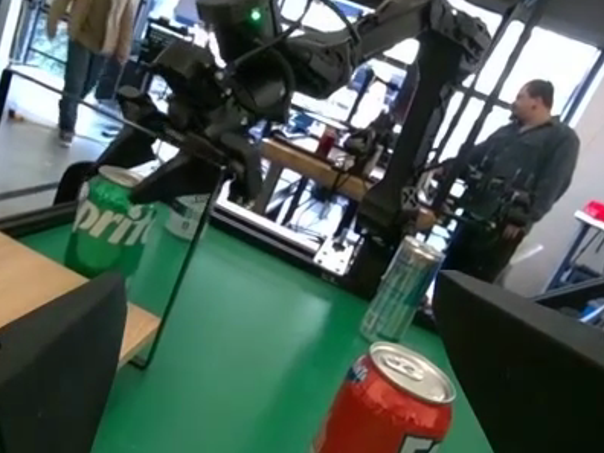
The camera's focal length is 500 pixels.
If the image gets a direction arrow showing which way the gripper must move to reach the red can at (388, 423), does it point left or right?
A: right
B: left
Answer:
A: right
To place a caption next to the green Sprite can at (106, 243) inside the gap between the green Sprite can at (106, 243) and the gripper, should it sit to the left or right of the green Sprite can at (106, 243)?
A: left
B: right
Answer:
B: right
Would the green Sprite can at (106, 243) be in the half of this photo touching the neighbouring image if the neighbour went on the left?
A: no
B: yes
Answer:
B: yes
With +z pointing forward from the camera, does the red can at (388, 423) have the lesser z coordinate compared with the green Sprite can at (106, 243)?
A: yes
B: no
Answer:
A: yes
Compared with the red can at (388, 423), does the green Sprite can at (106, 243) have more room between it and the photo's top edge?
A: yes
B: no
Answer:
B: no
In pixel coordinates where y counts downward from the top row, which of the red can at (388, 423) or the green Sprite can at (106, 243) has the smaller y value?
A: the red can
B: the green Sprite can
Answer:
B: the green Sprite can
